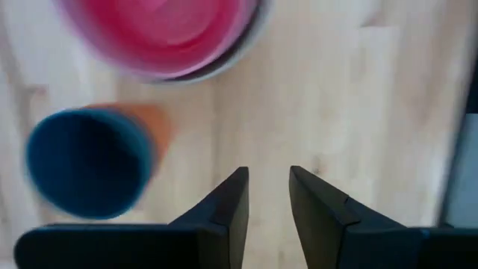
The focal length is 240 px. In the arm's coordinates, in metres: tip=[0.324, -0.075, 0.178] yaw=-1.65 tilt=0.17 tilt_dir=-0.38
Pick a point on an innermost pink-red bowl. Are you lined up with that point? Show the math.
Innermost pink-red bowl: at (160, 37)
Going straight down, the gripper lands at: (242, 124)
Gap right in the image ≈ -0.084 m
Gap up in the image ≈ 0.092 m
Image right, in the arm's axes = (cos(yaw), sin(yaw)) = (cos(-1.65), sin(-1.65)) = (-0.079, -0.997)
Image up, in the arm's axes = (-sin(yaw), cos(yaw)) = (0.997, -0.079)
Move = gap right · image right + gap up · image up = -0.084 · (-0.079, -0.997) + 0.092 · (0.997, -0.079) = (0.098, 0.076) m
Goal = tip + move = (0.324, -0.075) + (0.098, 0.076) = (0.422, 0.001) m
Distance to move = √(0.098² + 0.076²) = 0.124 m
Lined up (within 0.02 m)? 0.124 ≥ 0.02, so no
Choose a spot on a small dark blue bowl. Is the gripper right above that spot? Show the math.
Small dark blue bowl: at (90, 152)
Going straight down, the gripper lands at: (242, 124)
Gap right in the image ≈ -0.140 m
Gap up in the image ≈ -0.013 m
Image right, in the arm's axes = (cos(yaw), sin(yaw)) = (cos(-1.65), sin(-1.65)) = (-0.079, -0.997)
Image up, in the arm's axes = (-sin(yaw), cos(yaw)) = (0.997, -0.079)
Move = gap right · image right + gap up · image up = -0.140 · (-0.079, -0.997) + (-0.013) · (0.997, -0.079) = (-0.002, 0.141) m
Goal = tip + move = (0.324, -0.075) + (-0.002, 0.141) = (0.322, 0.066) m
Distance to move = √((-0.002)² + 0.141²) = 0.141 m
Lined up (within 0.02 m)? 0.141 ≥ 0.02, so no
